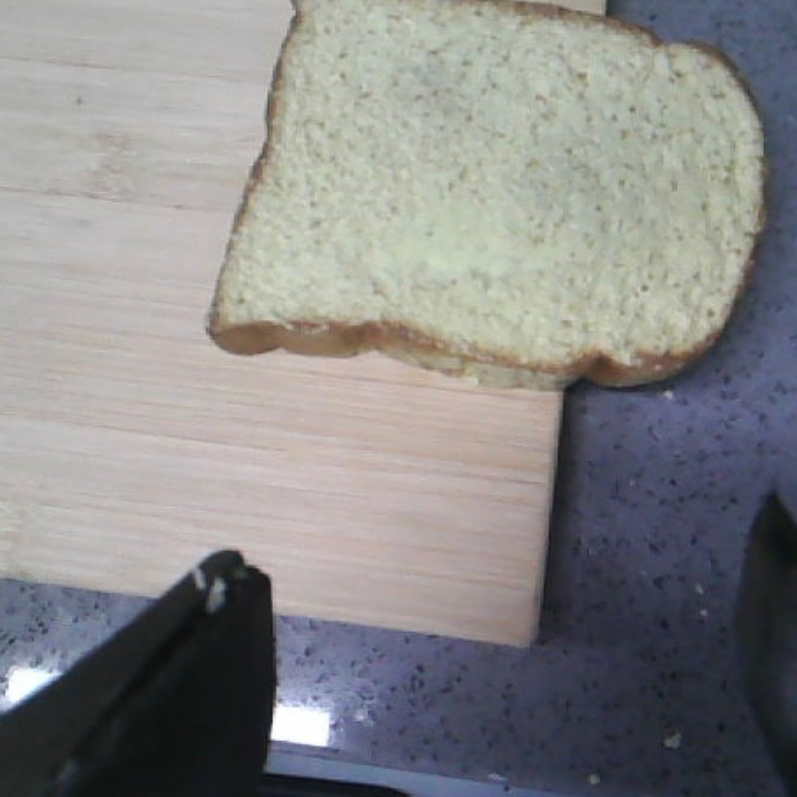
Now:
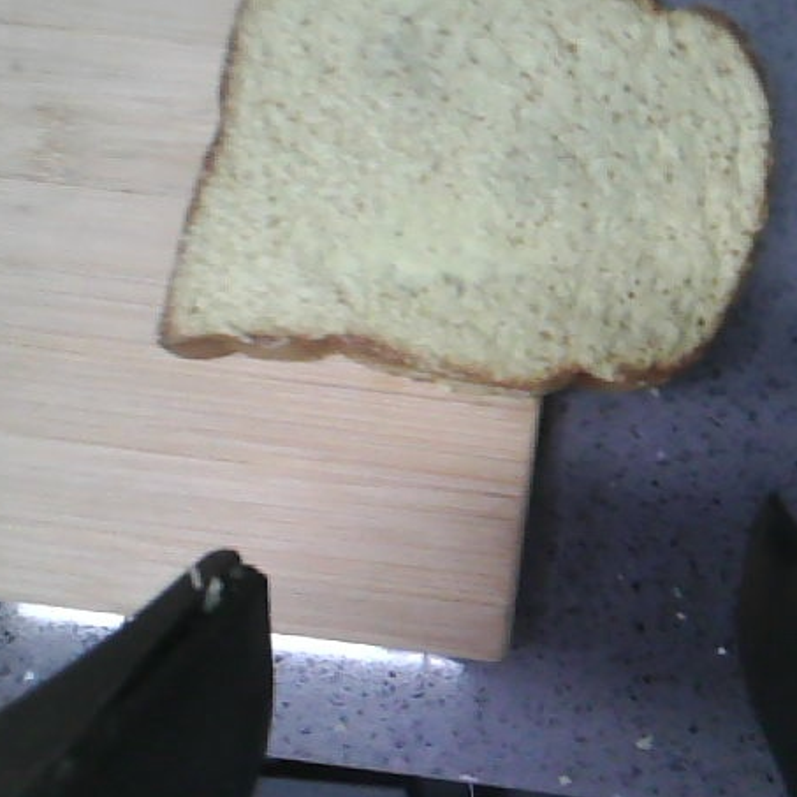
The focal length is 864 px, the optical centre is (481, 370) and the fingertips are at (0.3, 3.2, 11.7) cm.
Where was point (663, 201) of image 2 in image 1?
[670, 206]
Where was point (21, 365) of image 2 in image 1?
[75, 360]
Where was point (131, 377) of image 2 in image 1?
[178, 371]
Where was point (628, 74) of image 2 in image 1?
[633, 98]
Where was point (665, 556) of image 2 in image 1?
[687, 554]
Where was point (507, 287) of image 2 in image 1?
[530, 280]
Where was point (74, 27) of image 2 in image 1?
[133, 68]
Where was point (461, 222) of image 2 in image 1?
[487, 224]
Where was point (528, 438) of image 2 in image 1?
[552, 429]
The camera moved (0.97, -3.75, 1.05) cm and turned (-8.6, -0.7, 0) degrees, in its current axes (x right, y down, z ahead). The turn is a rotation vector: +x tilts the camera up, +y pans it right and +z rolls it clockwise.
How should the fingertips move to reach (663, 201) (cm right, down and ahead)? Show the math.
Same point in image 1: (670, 206)
Lens distortion: small
Without the rotation = (670, 206) rotated by (8.6, 0.7, 0) degrees = (689, 66)
Parallax in y = 66 - 201 = -135 px
Pixels from centre = 66 - 370 = -304 px
Depth = (focal length × move down - pixels from centre × move ahead) / parallax = (864 × (-3.75) - (-304) × 1.05) / (-135) = (-3240 - (-319.2)) / (-135) = -2920.8 / (-135) = 21.6 cm
Right of the camera = (x - centre x) × depth / focal length = (663 - 481) × 21.6 / 864 = 4.6 cm
Down from the camera = (y - centre y) × depth / focal length = (201 - 370) × 21.6 / 864 = -4.2 cm
Offset = (right, down, depth) - fingertips = (4.6, -4.2, 21.6) - (0.3, 3.2, 11.7) = (4.3, -7.4, 9.9) cm
Is that point where the fingertips would close? no
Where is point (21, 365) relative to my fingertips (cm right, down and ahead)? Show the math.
Same point in image 1: (75, 360)
Lens distortion: small
Without the rotation = (75, 360) rotated by (8.6, 0.7, 0) degrees = (83, 230)
Parallax in y = 230 - 365 = -135 px
Pixels from centre = 230 - 370 = -140 px
Depth = (focal length × move down - pixels from centre × move ahead) / parallax = (864 × (-3.75) - (-140) × 1.05) / (-135) = (-3240 - (-147)) / (-135) = -3093 / (-135) = 22.9 cm
Right of the camera ≈ -12.0 cm
Down from the camera ≈ -0.1 cm
Offset = (right, down, depth) - fingertips = (-12.0, -0.1, 22.9) - (0.3, 3.2, 11.7) = (-12.3, -3.3, 11.2) cm
Is that point where the fingertips would close? no
